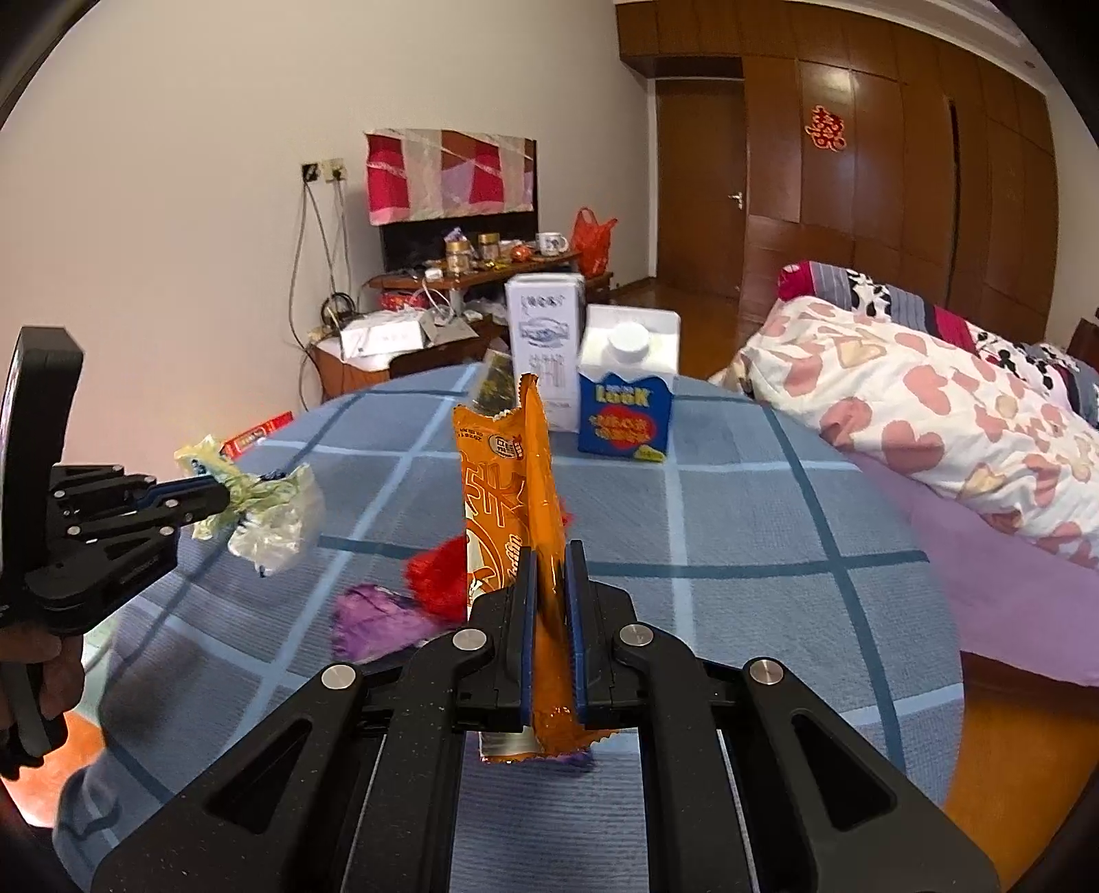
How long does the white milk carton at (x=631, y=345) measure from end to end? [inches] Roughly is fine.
Approx. 5 in.
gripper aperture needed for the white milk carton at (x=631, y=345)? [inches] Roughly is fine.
Approx. 3 in.
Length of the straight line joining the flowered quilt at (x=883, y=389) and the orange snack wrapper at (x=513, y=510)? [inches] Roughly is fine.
Approx. 27 in.
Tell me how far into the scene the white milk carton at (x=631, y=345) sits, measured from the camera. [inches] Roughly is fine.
Approx. 11 in.
